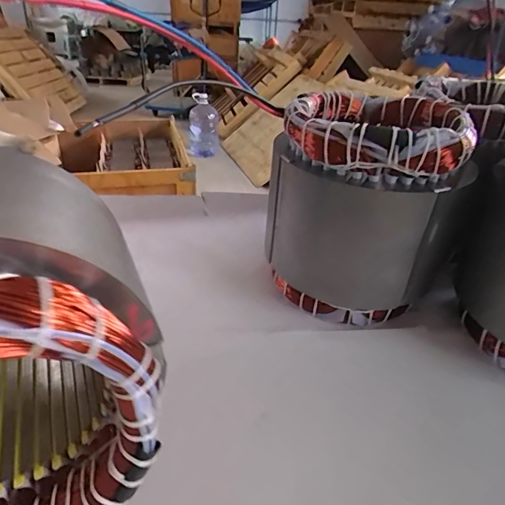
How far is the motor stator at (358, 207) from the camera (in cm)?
34.5
